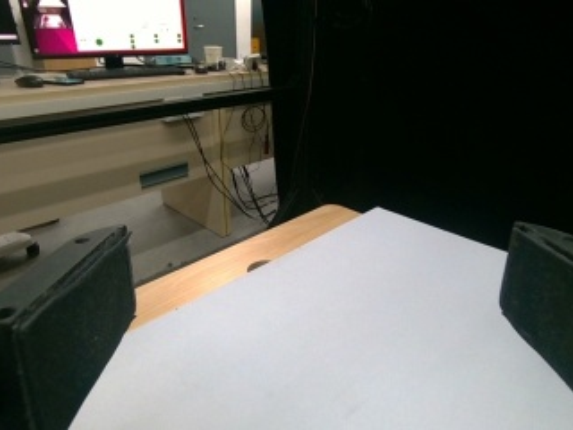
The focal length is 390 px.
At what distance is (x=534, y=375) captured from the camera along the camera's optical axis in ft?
1.170

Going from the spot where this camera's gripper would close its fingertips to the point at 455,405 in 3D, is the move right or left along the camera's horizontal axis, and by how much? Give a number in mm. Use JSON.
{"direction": "right", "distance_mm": 135}

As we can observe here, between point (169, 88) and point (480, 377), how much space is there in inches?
53.43

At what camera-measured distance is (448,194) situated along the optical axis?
1.326 m

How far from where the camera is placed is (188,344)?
38.5cm

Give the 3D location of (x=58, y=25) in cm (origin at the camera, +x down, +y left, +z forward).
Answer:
(-71.6, 86.5, 143.7)

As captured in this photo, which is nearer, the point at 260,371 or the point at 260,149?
the point at 260,371

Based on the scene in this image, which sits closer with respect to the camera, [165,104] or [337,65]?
[165,104]

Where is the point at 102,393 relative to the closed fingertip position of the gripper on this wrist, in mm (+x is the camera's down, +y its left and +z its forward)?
(147, 166, 218)

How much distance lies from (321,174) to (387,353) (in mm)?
1311

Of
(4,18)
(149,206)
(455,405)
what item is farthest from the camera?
(149,206)

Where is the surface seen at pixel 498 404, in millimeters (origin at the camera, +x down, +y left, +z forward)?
(159, -178, 329)

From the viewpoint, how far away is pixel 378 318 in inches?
16.75

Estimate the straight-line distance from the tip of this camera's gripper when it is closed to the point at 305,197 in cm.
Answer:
155.3

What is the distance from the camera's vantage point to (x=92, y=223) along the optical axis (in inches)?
78.19

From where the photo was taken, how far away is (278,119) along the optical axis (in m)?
1.506

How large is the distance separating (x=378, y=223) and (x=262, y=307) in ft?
0.906

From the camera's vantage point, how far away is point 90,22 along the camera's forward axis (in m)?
1.484

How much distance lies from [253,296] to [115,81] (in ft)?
3.979

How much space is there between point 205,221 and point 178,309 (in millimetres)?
1551

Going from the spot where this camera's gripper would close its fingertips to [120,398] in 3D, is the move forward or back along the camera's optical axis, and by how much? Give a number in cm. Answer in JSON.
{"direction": "forward", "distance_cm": 21.3}

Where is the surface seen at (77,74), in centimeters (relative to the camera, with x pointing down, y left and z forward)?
(-51.6, 76.6, 139.6)

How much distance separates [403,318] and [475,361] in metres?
0.080

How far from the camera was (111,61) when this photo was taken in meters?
1.637

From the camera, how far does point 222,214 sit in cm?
182.5

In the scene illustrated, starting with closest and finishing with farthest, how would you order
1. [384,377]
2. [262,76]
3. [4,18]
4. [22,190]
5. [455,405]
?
1. [455,405]
2. [384,377]
3. [22,190]
4. [4,18]
5. [262,76]
